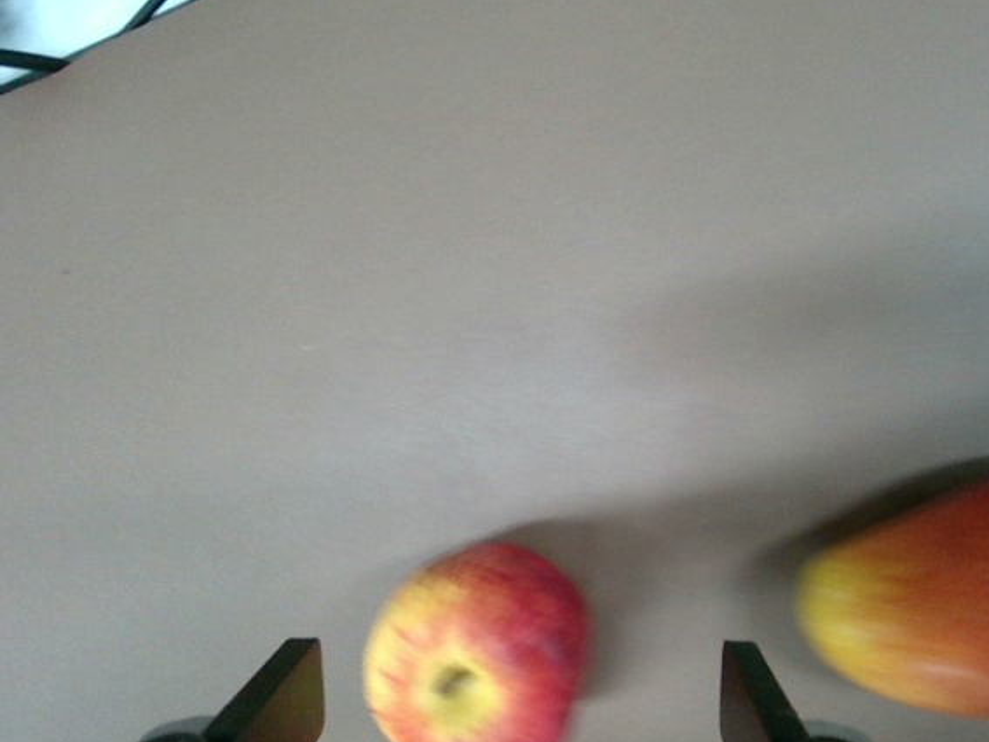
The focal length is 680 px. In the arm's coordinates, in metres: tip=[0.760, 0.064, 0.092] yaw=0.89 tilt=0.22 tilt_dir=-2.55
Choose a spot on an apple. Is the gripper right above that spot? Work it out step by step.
Apple: at (478, 648)
Where the gripper would land: (559, 621)
Gap right in the picture ~ -0.022 m
Gap up in the picture ~ -0.005 m
Picture right, in the arm's axes = (cos(yaw), sin(yaw)) = (cos(0.89), sin(0.89)) = (0.629, 0.777)
Picture up, in the arm's axes = (-sin(yaw), cos(yaw)) = (-0.777, 0.629)
Move = gap right * picture right + gap up * picture up = -0.022 * (0.629, 0.777) + (-0.005) * (-0.777, 0.629) = (-0.010, -0.020) m
Goal = tip + move = (0.760, 0.064) + (-0.010, -0.020) = (0.750, 0.044) m
Length of the move = sqrt((-0.010)**2 + (-0.020)**2) = 0.022 m
Lined up (within 0.02 m)? 0.022 >= 0.02, so no
